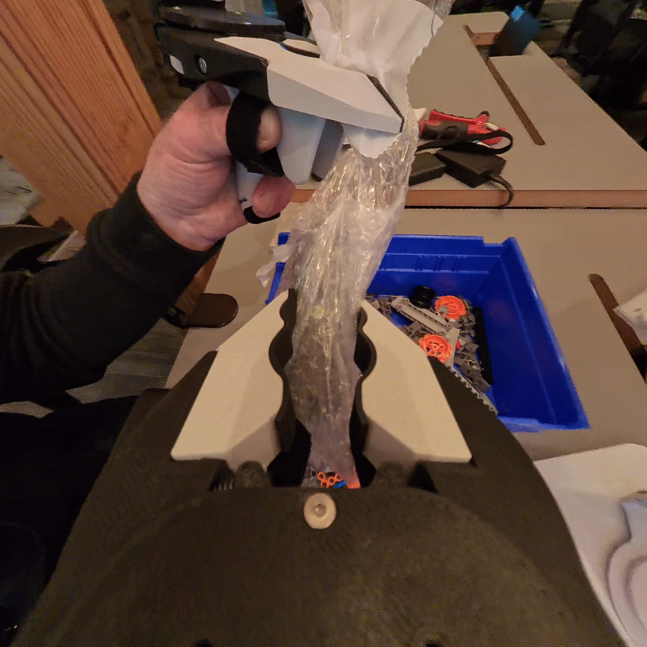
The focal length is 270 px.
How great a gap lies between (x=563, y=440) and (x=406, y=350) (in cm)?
32.3

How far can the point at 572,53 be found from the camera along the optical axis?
170.4cm

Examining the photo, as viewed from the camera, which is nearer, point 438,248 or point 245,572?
point 245,572

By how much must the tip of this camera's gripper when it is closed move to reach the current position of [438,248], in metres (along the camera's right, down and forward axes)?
(0.140, -0.077, 0.181)

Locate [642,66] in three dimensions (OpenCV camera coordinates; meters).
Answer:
(1.859, -1.498, 1.581)

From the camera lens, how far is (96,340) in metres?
0.285

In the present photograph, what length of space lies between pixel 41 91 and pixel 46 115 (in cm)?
3.3

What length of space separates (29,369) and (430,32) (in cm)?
42.1

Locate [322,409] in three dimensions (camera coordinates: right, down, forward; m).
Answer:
(0.000, 0.043, 0.136)

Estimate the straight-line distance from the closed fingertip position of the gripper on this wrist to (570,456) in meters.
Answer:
0.321

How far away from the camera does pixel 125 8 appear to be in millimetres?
2289

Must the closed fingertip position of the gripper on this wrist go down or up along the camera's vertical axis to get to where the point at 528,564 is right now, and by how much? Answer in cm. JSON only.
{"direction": "down", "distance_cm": 5.3}

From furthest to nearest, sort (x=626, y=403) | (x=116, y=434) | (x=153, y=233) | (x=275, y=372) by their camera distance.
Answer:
(x=116, y=434) > (x=626, y=403) > (x=153, y=233) > (x=275, y=372)

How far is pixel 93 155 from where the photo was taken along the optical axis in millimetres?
391

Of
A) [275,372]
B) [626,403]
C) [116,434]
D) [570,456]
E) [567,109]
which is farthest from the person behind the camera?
[567,109]

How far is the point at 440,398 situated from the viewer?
0.076m

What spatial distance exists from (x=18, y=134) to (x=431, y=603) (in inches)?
24.57

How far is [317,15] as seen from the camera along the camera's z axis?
0.120 meters

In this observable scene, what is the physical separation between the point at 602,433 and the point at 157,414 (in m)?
0.419

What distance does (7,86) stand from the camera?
0.326 metres

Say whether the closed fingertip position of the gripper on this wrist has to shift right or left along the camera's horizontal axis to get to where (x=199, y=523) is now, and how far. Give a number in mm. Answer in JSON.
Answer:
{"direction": "left", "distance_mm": 22}

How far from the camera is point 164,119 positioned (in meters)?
2.470

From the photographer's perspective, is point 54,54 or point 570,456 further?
point 54,54

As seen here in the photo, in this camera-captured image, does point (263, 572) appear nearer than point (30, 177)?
Yes

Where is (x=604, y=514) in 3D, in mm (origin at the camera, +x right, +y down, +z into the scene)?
(262, 178, 253)

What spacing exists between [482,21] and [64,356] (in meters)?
1.636

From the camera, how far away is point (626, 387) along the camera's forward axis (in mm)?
316
